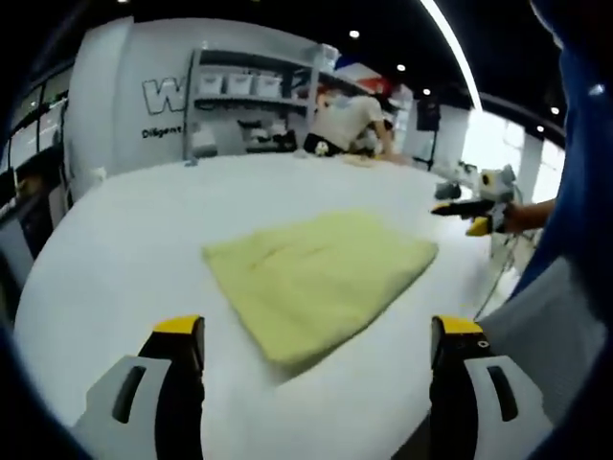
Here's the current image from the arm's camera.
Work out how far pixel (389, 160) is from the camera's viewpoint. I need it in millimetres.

1645

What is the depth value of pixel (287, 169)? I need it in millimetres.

824

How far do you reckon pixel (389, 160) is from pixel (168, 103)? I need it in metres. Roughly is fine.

2.60

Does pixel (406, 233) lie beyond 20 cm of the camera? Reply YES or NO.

YES

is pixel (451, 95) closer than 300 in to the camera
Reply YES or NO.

YES

